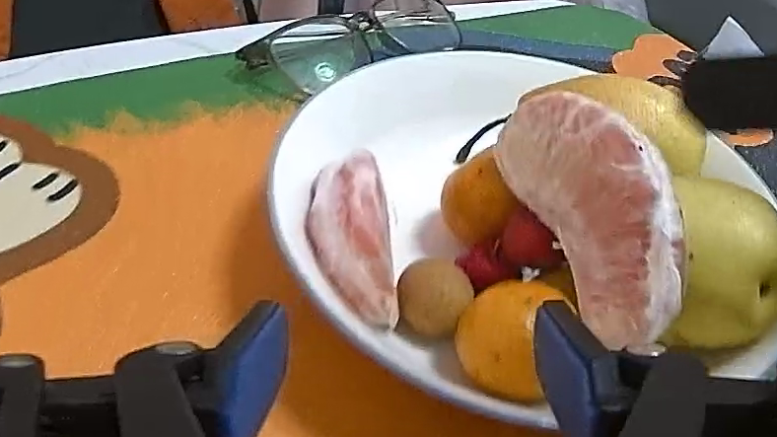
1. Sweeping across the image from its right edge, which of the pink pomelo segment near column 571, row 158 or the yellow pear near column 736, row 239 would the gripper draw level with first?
the yellow pear
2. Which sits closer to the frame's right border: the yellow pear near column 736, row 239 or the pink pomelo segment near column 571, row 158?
the yellow pear
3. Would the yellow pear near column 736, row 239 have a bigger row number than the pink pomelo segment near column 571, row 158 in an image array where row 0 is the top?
yes
